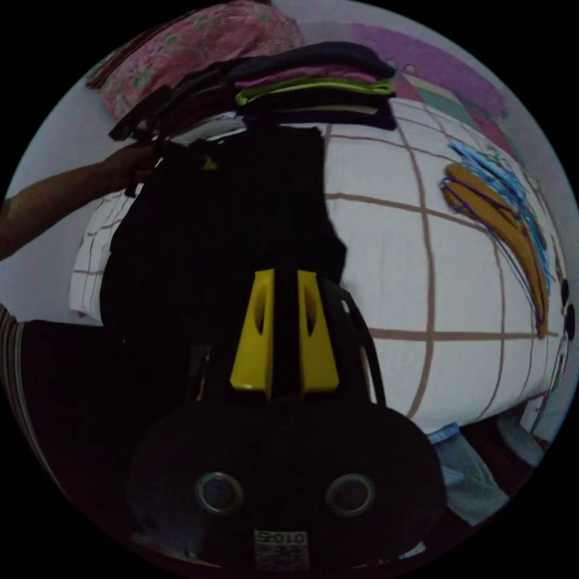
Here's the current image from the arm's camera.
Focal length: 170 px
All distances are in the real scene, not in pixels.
the spot at (412, 336) / the spot at (347, 274) distance ... 9.9 cm.
the spot at (412, 336) camera range ... 14.9 cm.
the spot at (366, 187) camera depth ... 19.1 cm.
range to the spot at (424, 208) ... 17.1 cm.
lens-to-spot at (347, 274) distance ... 17.5 cm.
the spot at (340, 221) depth from viewpoint ... 18.8 cm.
the spot at (339, 216) z-depth ... 18.9 cm.
